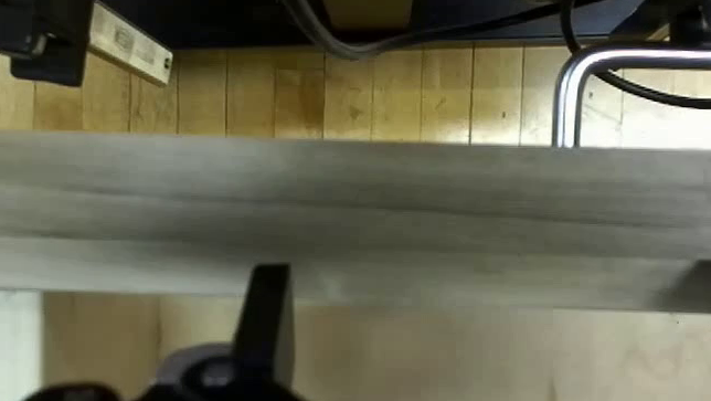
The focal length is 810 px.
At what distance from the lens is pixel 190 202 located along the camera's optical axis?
5.81 inches

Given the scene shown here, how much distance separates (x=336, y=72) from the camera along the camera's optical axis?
3.192ft

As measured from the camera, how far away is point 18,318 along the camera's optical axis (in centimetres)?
17.7

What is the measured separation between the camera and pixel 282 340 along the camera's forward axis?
131 millimetres

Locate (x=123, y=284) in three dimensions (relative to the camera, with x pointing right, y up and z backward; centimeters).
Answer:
(-4.4, -1.6, -15.2)

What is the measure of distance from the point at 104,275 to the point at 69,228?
0.011 metres

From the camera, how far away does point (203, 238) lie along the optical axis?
0.149 meters

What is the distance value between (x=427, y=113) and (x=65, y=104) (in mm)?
445

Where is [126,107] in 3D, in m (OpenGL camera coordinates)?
(-0.281, 0.114, -0.995)

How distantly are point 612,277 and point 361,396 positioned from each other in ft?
0.436

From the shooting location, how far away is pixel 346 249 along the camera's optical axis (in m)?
0.148

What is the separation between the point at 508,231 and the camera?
0.146 metres

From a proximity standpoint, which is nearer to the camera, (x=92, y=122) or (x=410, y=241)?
(x=410, y=241)

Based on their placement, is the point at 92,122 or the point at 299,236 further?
the point at 92,122

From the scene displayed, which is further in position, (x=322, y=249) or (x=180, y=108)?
(x=180, y=108)

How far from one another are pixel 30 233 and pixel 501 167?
0.284 ft

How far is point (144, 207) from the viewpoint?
14.8 cm
